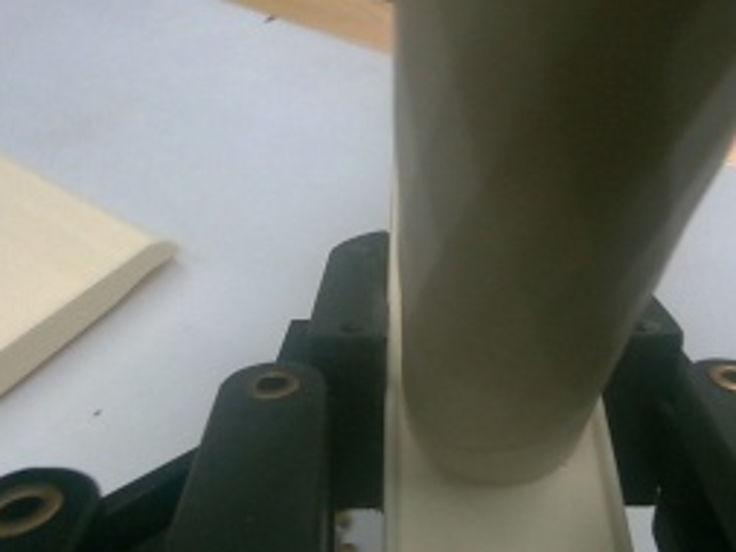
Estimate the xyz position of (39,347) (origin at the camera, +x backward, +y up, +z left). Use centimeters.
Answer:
(-19.9, -2.2, 9.9)

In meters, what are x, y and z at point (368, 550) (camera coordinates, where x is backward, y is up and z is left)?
(-0.163, -0.071, 0.000)

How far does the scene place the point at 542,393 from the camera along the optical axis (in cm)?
6.5

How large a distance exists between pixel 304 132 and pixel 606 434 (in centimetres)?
24.2

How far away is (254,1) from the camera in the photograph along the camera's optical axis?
1.422 feet

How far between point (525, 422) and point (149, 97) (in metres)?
0.291

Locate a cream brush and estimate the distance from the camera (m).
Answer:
(533, 161), 0.046 m

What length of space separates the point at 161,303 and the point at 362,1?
30.1cm

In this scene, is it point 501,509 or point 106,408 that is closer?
point 501,509

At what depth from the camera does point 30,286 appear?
227mm

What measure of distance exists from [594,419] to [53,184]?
9.79 inches

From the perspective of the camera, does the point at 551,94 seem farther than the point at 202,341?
No

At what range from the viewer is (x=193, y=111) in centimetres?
30.5

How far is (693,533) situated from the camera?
0.225 feet

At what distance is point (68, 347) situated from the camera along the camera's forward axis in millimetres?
209

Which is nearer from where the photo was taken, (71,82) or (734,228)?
(734,228)

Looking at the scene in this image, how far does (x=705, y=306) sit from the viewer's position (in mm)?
225

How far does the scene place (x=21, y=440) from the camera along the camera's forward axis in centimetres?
18.6
